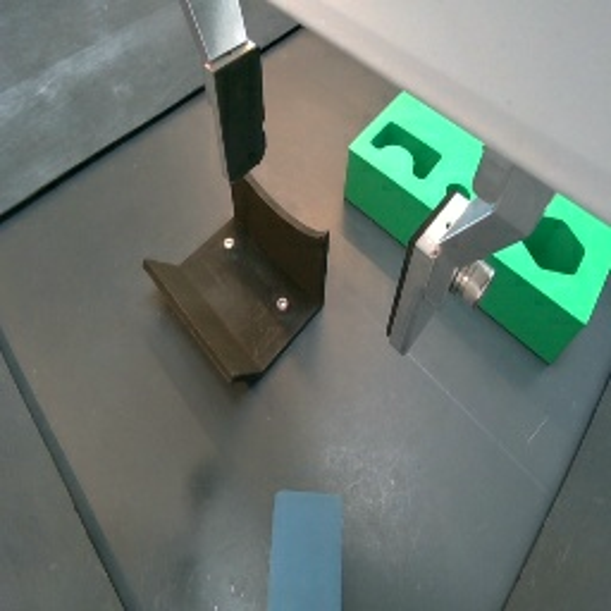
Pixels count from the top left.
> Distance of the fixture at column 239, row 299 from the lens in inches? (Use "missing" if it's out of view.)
Close to 13 inches.
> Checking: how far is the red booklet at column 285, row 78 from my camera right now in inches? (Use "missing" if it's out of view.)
missing
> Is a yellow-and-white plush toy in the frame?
No.
